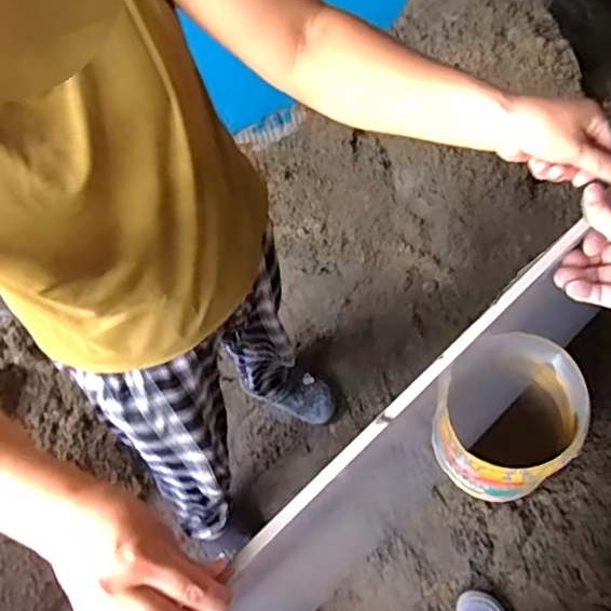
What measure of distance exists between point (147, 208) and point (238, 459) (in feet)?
3.45

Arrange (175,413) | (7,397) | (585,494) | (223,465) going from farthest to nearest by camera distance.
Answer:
1. (7,397)
2. (585,494)
3. (223,465)
4. (175,413)

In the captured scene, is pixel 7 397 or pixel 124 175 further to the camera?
pixel 7 397

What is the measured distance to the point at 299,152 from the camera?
75.25 inches

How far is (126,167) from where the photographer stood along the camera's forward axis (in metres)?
0.60

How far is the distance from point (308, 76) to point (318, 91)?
0.02 m

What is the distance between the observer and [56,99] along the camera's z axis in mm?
532

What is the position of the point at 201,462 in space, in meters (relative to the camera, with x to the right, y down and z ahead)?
(-0.167, 0.258, 1.039)

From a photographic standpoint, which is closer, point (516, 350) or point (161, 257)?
point (161, 257)

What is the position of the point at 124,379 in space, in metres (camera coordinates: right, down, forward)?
(-0.233, 0.097, 0.841)

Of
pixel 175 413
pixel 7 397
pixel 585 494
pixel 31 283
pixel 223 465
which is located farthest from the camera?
pixel 7 397

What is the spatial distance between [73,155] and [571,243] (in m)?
0.44

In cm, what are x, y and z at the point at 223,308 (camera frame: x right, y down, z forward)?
(-10.2, 0.3, 80.9)

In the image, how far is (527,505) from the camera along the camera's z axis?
4.589ft

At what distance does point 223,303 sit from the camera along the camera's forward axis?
0.80m

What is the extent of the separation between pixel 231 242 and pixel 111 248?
6.58 inches

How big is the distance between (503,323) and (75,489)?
1120mm

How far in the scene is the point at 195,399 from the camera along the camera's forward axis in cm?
92.7

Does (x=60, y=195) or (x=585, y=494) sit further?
(x=585, y=494)

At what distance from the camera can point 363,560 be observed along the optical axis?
1440mm

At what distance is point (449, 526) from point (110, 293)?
1057 mm

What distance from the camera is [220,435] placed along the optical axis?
42.60 inches

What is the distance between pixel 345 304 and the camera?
1.70m
